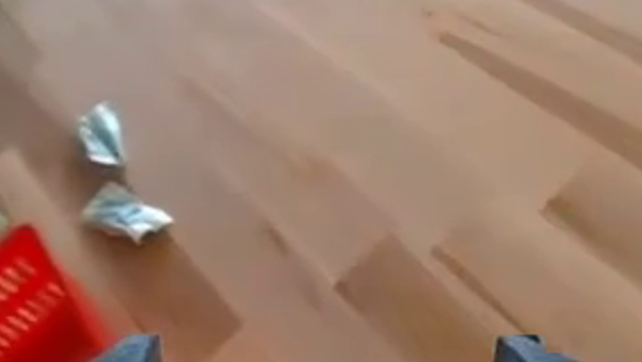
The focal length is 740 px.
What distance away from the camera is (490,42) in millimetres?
399

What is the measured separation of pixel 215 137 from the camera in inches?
16.93

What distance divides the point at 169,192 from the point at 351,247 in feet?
0.392

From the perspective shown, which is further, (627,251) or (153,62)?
(153,62)

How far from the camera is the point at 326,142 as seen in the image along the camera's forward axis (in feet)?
1.314

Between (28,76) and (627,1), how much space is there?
0.386 meters

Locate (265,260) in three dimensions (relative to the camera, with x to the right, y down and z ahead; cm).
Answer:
(-2.9, 4.1, 37.5)

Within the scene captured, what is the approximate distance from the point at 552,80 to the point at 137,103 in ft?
0.809

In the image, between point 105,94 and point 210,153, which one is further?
point 105,94

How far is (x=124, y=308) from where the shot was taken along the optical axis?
38.8cm

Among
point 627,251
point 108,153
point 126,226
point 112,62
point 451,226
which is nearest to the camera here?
point 627,251

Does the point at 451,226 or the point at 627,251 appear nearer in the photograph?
the point at 627,251

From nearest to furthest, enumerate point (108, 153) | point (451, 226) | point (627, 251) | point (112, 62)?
1. point (627, 251)
2. point (451, 226)
3. point (108, 153)
4. point (112, 62)

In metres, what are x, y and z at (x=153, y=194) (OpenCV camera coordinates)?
(-0.098, 0.008, 0.424)

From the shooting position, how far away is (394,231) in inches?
14.13

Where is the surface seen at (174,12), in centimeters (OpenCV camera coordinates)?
(-10.0, -11.3, 50.1)

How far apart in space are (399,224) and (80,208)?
19.9 centimetres

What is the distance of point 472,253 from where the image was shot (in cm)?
33.9

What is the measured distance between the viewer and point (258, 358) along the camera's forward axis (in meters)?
0.347

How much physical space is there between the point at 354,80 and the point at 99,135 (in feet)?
0.547

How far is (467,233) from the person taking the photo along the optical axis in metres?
0.346

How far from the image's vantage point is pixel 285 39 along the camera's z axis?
451 millimetres

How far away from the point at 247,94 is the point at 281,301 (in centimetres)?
13.8
